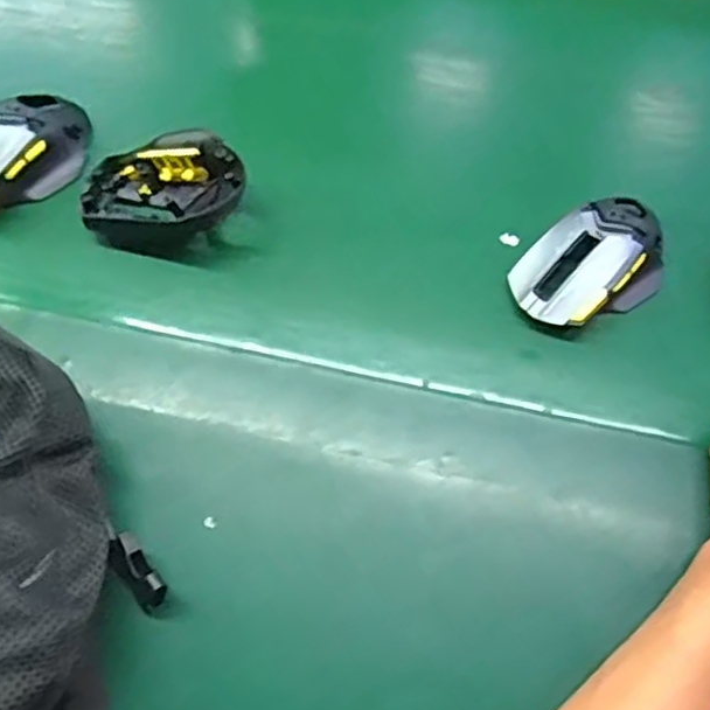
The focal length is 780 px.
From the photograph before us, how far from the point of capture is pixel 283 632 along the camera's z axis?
448mm

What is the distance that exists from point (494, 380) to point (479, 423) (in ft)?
1.51

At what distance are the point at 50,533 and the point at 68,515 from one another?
1.3 centimetres

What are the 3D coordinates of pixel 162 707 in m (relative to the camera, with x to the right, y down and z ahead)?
(-0.102, 0.190, 0.428)

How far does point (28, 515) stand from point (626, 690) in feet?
1.04

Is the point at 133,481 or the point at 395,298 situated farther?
the point at 395,298

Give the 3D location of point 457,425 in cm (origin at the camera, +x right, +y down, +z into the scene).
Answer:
(6.3, 4.3, 46.7)

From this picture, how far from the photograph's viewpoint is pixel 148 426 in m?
0.48

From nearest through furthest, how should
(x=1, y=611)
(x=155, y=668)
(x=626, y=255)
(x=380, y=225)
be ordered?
(x=1, y=611) → (x=155, y=668) → (x=626, y=255) → (x=380, y=225)

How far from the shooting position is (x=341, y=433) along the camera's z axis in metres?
0.47

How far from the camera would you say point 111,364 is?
0.51 metres

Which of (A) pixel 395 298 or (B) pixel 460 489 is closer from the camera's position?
(B) pixel 460 489

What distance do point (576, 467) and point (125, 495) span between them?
10.36 inches

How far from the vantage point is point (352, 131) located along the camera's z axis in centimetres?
80.1

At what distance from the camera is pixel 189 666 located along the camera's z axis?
0.44 metres

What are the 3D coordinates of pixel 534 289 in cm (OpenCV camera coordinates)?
(11.5, -4.1, 48.8)

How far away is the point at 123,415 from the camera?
0.49 meters

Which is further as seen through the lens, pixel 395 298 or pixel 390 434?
pixel 395 298

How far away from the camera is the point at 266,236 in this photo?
2.716ft

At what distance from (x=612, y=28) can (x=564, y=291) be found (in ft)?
1.19

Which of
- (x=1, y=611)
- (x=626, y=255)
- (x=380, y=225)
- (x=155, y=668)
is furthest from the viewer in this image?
(x=380, y=225)

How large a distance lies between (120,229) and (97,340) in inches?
3.04

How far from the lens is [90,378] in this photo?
503mm
